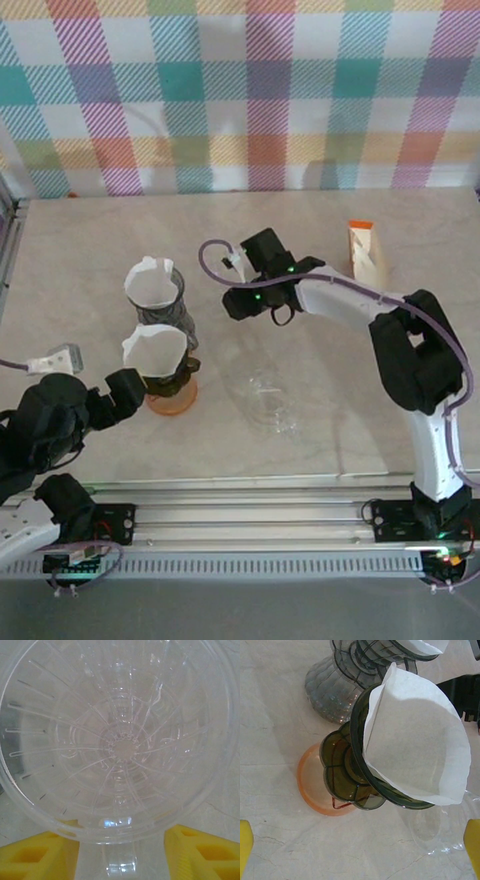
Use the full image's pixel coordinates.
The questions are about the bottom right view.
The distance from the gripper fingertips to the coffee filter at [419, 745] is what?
129 millimetres
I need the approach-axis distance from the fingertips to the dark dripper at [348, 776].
113 millimetres
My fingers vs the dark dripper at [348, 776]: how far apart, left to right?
8 millimetres left
